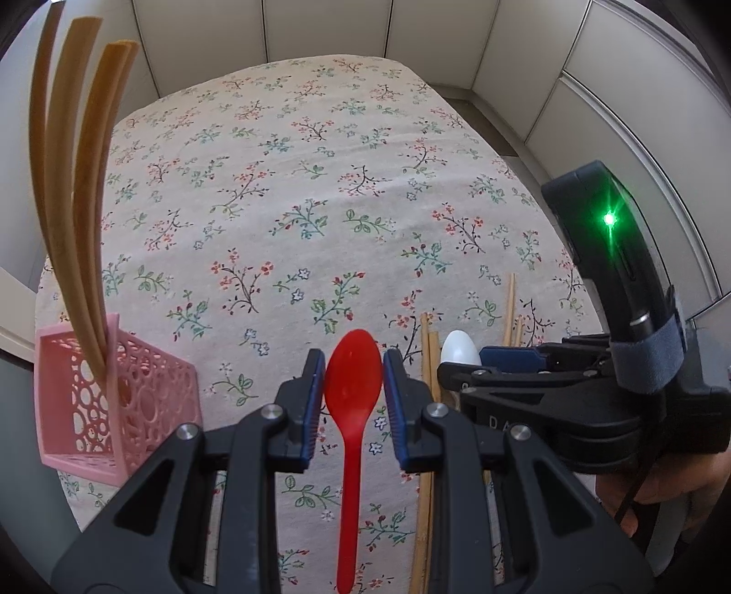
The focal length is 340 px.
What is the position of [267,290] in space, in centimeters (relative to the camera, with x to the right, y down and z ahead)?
(-6.4, 0.2, 20.5)

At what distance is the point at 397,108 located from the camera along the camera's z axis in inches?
13.04

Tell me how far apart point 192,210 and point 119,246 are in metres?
0.090

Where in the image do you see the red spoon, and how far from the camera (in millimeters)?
(352,389), 96 millimeters

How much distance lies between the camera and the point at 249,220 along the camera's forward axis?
0.232m

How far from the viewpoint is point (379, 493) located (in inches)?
5.92

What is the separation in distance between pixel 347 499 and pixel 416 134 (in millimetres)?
358

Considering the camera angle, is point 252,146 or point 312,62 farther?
point 312,62

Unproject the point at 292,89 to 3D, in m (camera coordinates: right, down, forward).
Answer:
(-0.090, -0.298, 0.341)

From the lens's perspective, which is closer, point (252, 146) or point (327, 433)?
point (327, 433)

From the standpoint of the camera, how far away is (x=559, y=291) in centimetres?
22.4

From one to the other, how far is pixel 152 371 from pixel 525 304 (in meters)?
0.278

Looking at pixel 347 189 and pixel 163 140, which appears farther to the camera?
pixel 163 140

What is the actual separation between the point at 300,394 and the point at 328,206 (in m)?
0.192

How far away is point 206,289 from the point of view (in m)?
0.201

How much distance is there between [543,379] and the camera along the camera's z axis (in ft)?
0.317

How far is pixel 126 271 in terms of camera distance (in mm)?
200

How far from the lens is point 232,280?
0.206 m
